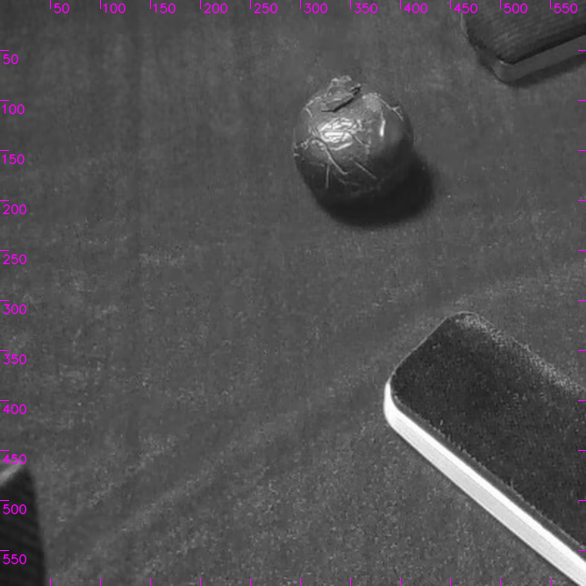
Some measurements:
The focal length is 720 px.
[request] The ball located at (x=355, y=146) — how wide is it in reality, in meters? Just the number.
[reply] 0.073
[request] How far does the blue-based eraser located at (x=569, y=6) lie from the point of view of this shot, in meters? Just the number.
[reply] 0.491
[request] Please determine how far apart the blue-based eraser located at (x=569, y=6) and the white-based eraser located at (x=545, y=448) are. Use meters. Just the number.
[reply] 0.307
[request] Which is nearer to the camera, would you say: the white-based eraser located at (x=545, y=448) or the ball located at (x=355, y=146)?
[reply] white-based eraser
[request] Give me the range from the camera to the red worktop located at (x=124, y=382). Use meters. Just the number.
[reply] 0.396
